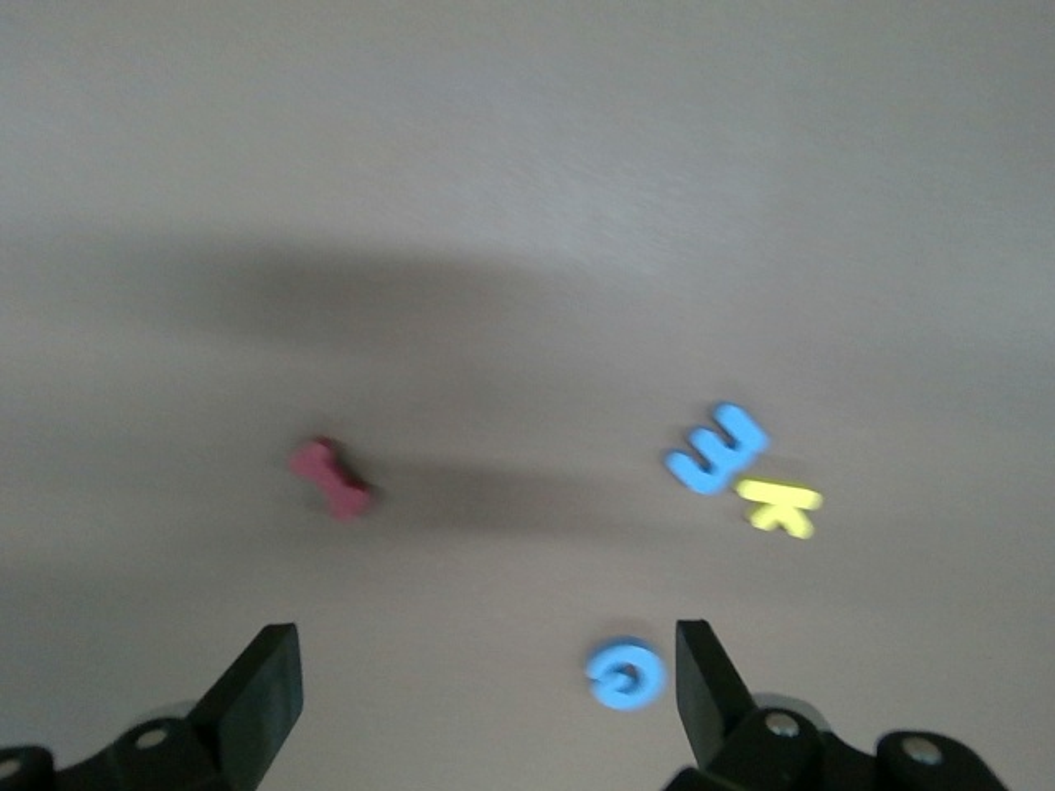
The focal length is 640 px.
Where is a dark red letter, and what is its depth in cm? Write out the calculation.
Position in the image: (333, 478)
Opposite edges: (304, 442), (365, 511)
Span in the image = √((365 - 304)² + (511 - 442)²) = 92 px
Real span ≈ 3.5 cm
Distance from the camera = focal length × real span / span in the image = 640 × 3.5 / 92 = 24.3 cm
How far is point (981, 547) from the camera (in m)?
0.270
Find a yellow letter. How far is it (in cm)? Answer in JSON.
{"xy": [778, 506], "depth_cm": 25.1}
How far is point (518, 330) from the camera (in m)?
0.243
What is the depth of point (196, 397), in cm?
23.8
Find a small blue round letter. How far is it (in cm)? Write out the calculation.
Position in the image: (625, 674)
Opposite edges: (626, 638), (626, 711)
Span in the image = 711 - 638 = 73 px
Real span ≈ 3.1 cm
Distance from the camera = focal length × real span / span in the image = 640 × 3.1 / 73 = 27.2 cm
